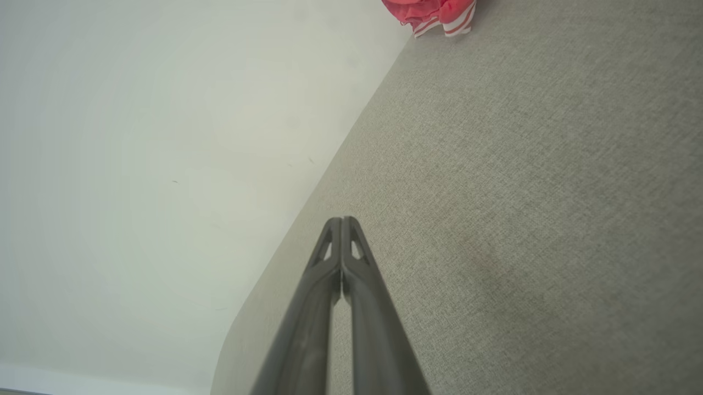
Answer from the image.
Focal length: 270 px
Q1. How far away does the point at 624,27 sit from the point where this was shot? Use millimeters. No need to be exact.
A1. 140

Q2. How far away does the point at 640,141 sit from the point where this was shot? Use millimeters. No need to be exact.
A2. 117

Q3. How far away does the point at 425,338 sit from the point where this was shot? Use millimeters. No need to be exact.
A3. 169

